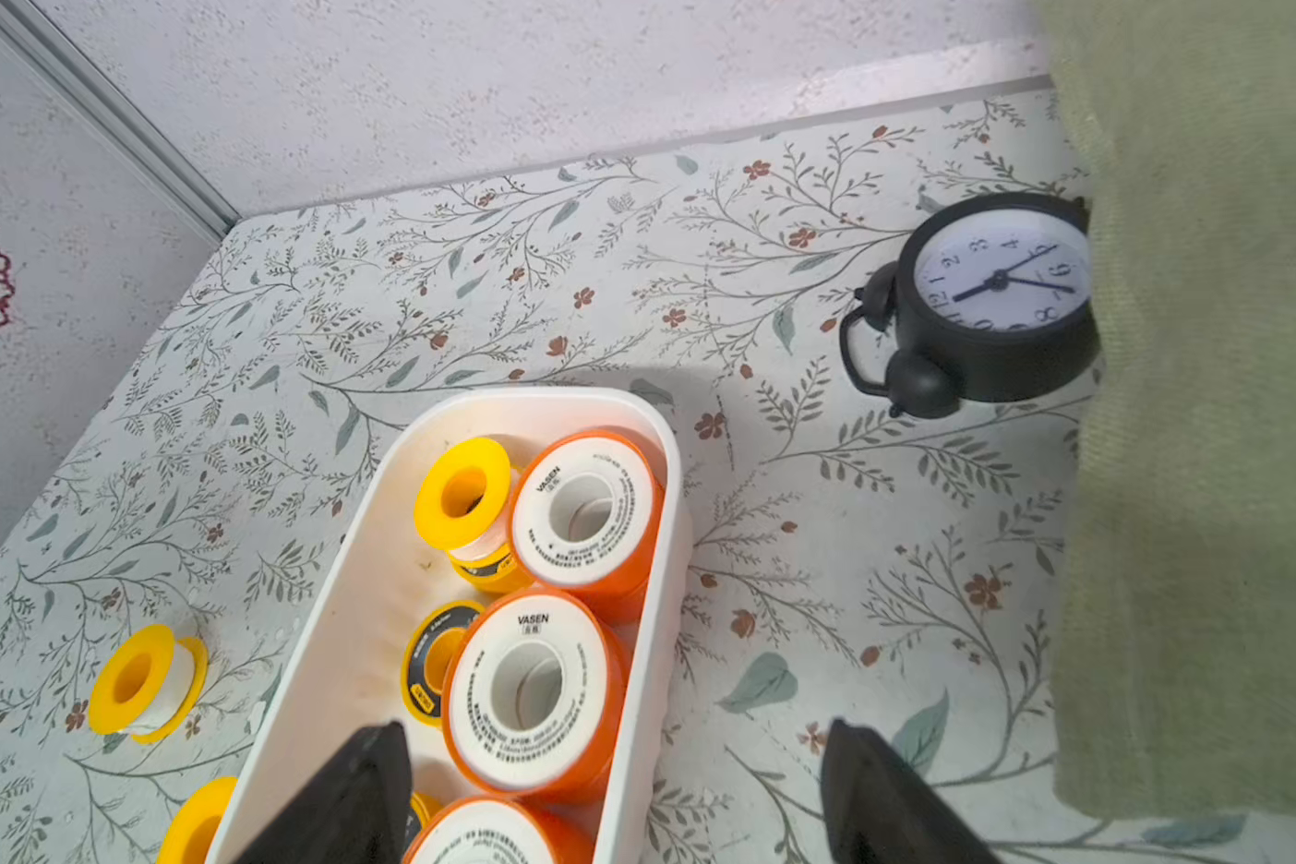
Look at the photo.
Verify: width of the yellow sealing tape spool at (x=131, y=680) > 15 cm? Answer: No.
What's the distance from my viewpoint to the yellow sealing tape spool at (x=131, y=680) in cm? Just the number. Answer: 37.3
